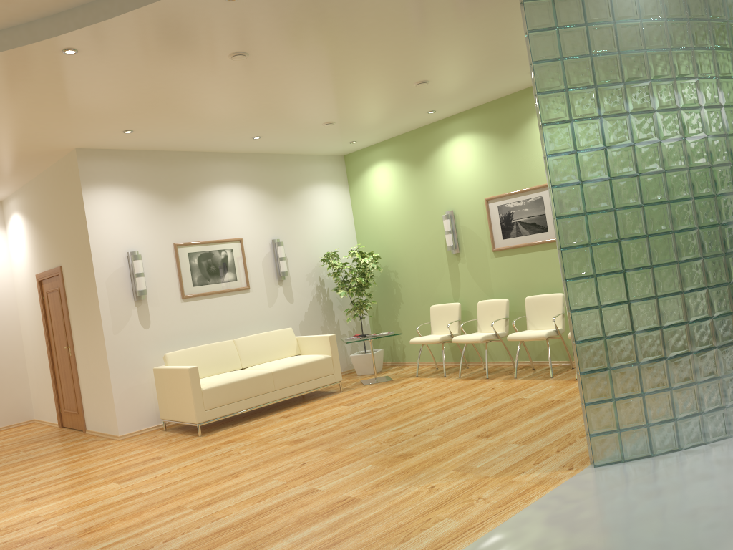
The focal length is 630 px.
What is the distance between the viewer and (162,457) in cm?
608

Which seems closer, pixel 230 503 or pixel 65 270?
pixel 230 503

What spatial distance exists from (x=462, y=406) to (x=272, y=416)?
2250mm

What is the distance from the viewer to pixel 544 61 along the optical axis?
403 centimetres

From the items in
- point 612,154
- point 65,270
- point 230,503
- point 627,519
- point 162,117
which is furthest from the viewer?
point 65,270

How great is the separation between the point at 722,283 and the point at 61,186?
277 inches

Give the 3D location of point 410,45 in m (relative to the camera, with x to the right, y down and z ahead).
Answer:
(0.38, -2.00, 5.54)

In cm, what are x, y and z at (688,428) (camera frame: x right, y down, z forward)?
(209, 100, 411)

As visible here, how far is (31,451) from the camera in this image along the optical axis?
288 inches

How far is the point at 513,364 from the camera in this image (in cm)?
780

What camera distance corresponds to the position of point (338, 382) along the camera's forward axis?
8.12 metres

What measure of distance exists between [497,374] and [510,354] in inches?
11.4

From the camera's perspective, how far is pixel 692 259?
4.17m

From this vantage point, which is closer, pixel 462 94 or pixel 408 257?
pixel 462 94

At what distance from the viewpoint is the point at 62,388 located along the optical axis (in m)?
8.47

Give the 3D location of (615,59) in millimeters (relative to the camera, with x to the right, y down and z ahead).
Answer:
(1603, -1391, 4091)

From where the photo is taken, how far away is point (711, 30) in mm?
4341

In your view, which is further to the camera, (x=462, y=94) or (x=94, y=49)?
(x=462, y=94)

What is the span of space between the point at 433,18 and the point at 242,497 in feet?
12.8

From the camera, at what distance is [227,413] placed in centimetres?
699

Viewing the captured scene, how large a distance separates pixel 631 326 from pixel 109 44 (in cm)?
410

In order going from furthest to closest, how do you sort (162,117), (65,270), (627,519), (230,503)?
(65,270) > (162,117) > (230,503) > (627,519)

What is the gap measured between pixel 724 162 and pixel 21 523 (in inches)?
221
